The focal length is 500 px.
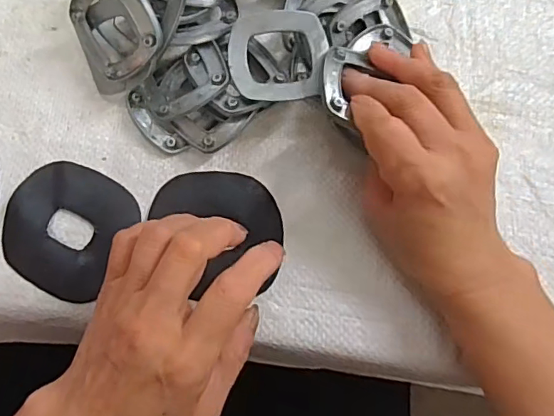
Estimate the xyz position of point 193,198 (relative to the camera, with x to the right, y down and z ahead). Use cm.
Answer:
(-5.4, -0.7, 31.9)

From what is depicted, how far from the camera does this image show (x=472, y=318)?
0.302m

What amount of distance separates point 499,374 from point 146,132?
228mm

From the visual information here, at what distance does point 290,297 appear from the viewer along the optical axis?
1.058 feet

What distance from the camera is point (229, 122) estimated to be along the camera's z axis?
0.309 meters

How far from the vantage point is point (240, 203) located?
0.322 metres

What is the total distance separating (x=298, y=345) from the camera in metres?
0.324

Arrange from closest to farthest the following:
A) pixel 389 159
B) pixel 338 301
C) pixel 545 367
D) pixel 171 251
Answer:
pixel 171 251, pixel 389 159, pixel 545 367, pixel 338 301

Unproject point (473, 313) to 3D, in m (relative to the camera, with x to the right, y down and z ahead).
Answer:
(0.096, 0.050, 0.301)

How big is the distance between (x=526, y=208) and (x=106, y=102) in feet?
0.897

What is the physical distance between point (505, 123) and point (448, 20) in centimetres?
7.9

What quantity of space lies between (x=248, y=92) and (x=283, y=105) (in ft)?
0.142

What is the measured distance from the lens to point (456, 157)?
0.894 feet

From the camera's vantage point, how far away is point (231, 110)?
301 millimetres

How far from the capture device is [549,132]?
366 millimetres

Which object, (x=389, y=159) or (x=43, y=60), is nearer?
(x=389, y=159)

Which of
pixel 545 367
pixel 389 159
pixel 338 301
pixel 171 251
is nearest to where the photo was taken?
pixel 171 251

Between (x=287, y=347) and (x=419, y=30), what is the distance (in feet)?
0.746

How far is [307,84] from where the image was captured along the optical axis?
0.305 metres

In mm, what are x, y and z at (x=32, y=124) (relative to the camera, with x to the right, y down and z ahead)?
(-160, -54, 302)

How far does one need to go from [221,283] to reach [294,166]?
4.69 inches

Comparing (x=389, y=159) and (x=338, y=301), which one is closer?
(x=389, y=159)

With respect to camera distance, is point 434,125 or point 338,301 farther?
point 338,301
